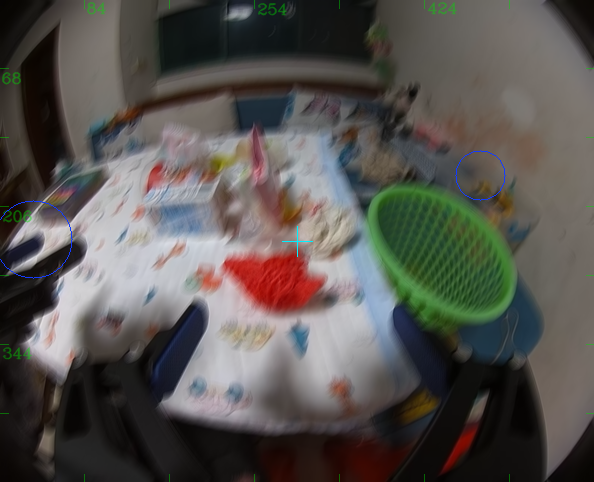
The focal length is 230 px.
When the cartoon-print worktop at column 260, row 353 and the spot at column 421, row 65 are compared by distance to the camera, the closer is the cartoon-print worktop at column 260, row 353.
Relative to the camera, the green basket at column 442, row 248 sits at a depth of 410 millimetres.
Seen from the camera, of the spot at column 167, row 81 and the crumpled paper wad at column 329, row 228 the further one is the spot at column 167, row 81.
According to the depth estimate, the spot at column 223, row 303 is 216 millimetres from the camera.
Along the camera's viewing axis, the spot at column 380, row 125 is 1199 millimetres out.
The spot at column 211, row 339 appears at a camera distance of 186 millimetres.
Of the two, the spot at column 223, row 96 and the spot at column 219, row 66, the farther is the spot at column 219, row 66.
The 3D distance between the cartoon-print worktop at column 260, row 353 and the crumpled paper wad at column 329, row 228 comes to 151 millimetres.
